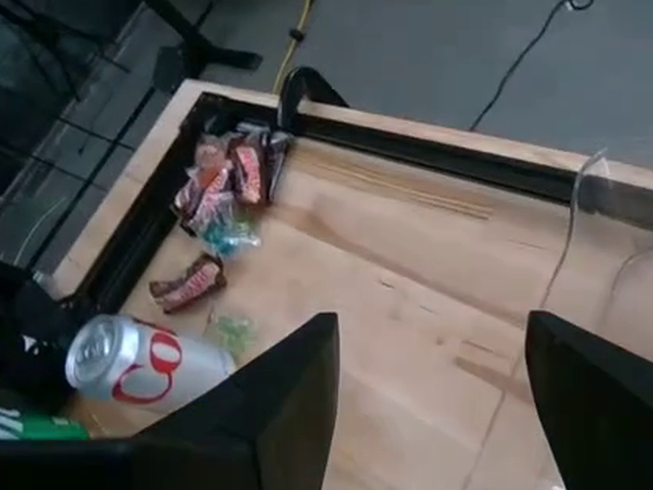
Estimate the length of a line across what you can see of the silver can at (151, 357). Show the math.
True size ≈ 5.8 cm
Opposite edges: (137, 405), (161, 328)
Apparent size = sqrt((161 - 137)^2 + (405 - 328)^2) = 81 px
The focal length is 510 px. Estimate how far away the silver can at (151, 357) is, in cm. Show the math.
Depth = focal length * true size / apparent size = 510 * 5.8 / 81 = 36.5 cm
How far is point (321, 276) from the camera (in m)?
0.460
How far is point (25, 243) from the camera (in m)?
2.692
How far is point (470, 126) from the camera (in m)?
1.585
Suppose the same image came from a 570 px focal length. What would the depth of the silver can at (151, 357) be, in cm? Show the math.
Depth = focal length * true size / apparent size = 570 * 5.8 / 81 = 40.8 cm
